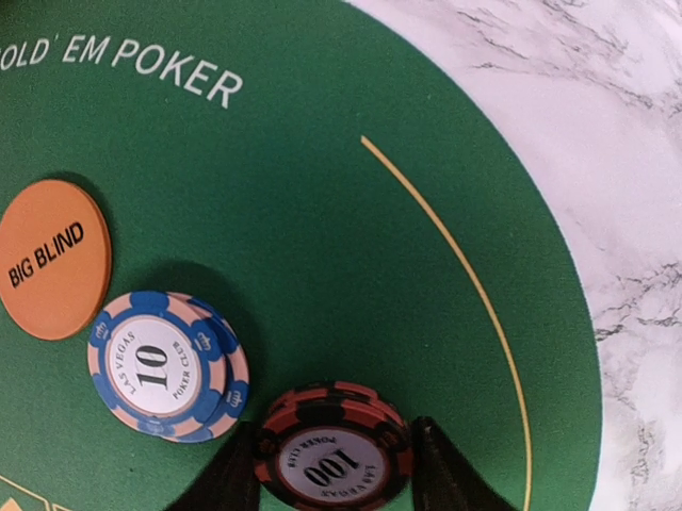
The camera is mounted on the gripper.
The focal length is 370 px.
### If this image loads line by line from the bottom up, which of the chip seen at [157, 364] or the orange disc appears on screen first?
The chip

### Say someone nudges the orange disc straight away from the middle of the picture. Would it slide right or left?
Left

### If the chip seen at [157, 364] gets towed away from the middle of the image, which side goes first, right or left?
Left

